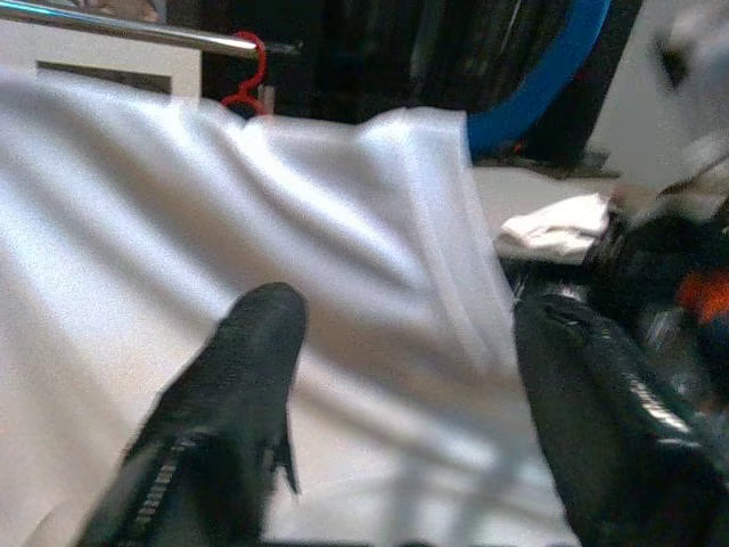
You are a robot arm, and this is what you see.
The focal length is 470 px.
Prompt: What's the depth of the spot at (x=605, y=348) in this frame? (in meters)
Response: 0.071 m

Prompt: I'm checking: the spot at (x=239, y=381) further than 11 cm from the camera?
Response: No

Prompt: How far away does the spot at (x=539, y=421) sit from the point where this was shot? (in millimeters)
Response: 88 mm

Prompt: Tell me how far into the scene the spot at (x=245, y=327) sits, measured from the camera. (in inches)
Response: 3.1 in

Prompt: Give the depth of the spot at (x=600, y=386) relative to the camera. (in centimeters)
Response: 6.8 cm

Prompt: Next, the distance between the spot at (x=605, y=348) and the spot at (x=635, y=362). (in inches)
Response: 0.2 in

